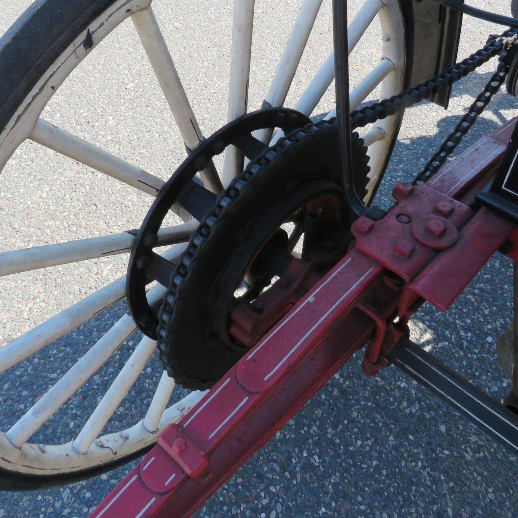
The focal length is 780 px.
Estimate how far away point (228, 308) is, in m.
0.998
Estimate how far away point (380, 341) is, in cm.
97.0
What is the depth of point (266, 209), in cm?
98.9
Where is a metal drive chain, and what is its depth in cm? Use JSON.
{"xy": [289, 149], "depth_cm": 96.0}
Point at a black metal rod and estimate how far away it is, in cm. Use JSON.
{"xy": [477, 11], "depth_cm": 130.2}
